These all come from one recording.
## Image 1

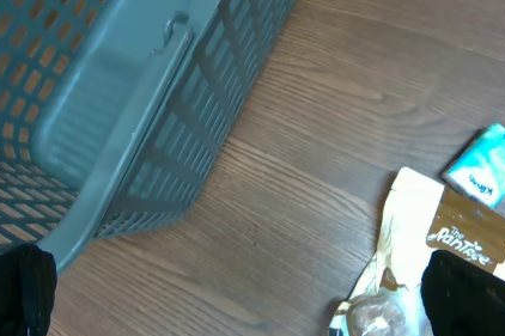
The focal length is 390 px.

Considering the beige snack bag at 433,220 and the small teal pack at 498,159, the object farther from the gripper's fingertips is the small teal pack.
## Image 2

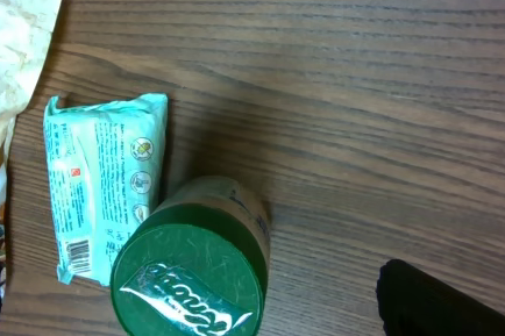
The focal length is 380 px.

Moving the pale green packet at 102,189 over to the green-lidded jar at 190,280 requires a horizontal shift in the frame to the right.
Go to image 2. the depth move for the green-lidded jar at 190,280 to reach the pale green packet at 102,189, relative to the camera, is farther
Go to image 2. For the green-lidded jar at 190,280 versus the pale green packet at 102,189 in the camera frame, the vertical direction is down.
